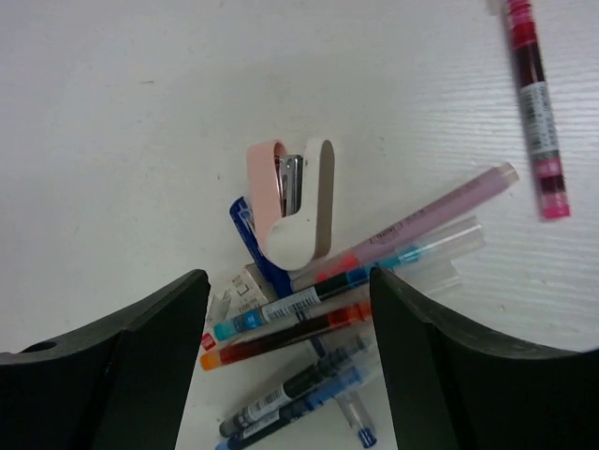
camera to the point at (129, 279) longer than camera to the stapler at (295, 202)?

yes

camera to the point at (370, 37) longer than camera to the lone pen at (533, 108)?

yes

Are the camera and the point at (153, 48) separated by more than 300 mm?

no

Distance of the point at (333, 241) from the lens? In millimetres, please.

About 194 mm from the camera.

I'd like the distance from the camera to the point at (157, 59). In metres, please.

Somewhere near 0.230 m.

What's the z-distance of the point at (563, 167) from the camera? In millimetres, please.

159 mm.

